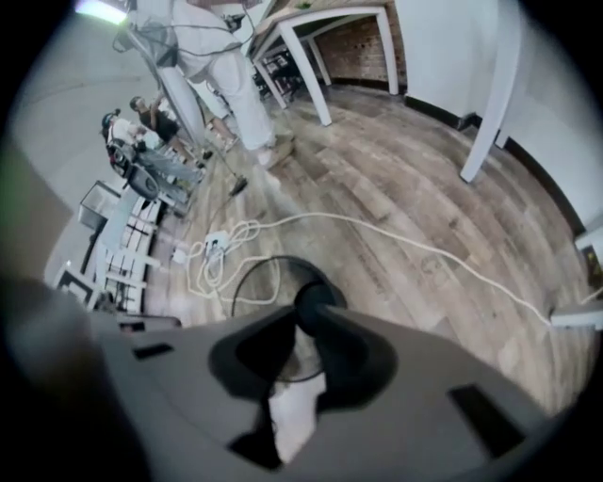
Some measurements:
(1) Can you tell if the spot at pixel [237, 191] is closer to the camera than the spot at pixel [420, 278]?
Options: No | Yes
Solution: No
(2) Which is the more faraway one, the spot at pixel [182, 296] or the spot at pixel [335, 184]?
Options: the spot at pixel [182, 296] | the spot at pixel [335, 184]
Solution: the spot at pixel [182, 296]
(3) Check which of the spot at pixel [262, 223] and the spot at pixel [286, 118] is farther from the camera.
Options: the spot at pixel [286, 118] | the spot at pixel [262, 223]
Solution: the spot at pixel [286, 118]
(4) For this image, determine the depth of the spot at pixel [318, 258].
Options: 52.6 cm | 6.3 cm | 25.9 cm | 12.7 cm
Solution: 52.6 cm
(5) Length of the straight line joining the spot at pixel [182, 296] and the spot at pixel [262, 223]?
Options: 172.1 cm | 42.8 cm | 345.2 cm | 85.8 cm
Solution: 85.8 cm
